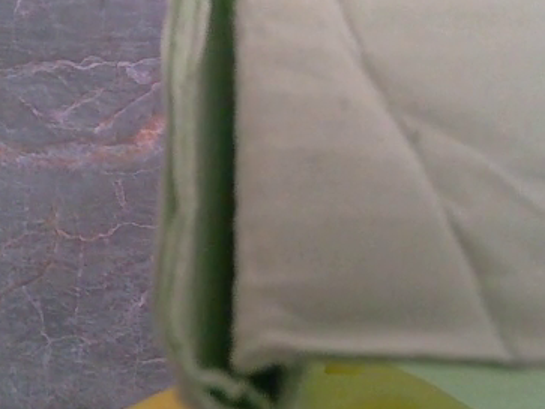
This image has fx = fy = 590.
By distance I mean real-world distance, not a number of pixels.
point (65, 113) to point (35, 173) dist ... 3 cm.
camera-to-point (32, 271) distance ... 18 cm.
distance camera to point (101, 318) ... 18 cm.
